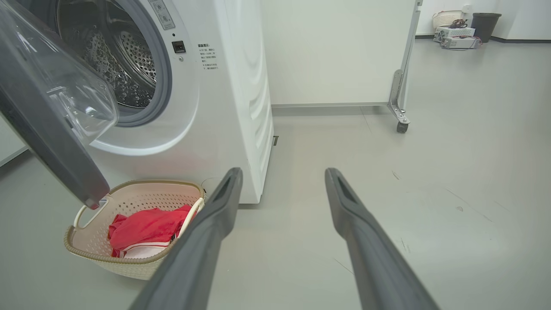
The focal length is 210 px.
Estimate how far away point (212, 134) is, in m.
0.51
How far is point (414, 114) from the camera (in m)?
1.03
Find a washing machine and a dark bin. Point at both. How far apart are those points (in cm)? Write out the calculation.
Washing machine: pixel (224, 106), depth ≈ 46.5 cm
Dark bin: pixel (486, 21), depth ≈ 221.2 cm
Difference across the image ≈ 301.8 cm
Depth difference = 221.2 - 46.5 = 174.7 cm
Distance = sqrt(difference across the image^2 + depth difference^2) = sqrt(301.8^2 + 174.7^2) = 348.7 cm
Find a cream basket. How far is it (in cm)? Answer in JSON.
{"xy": [129, 265], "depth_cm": 44.8}
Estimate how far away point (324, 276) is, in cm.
48.8
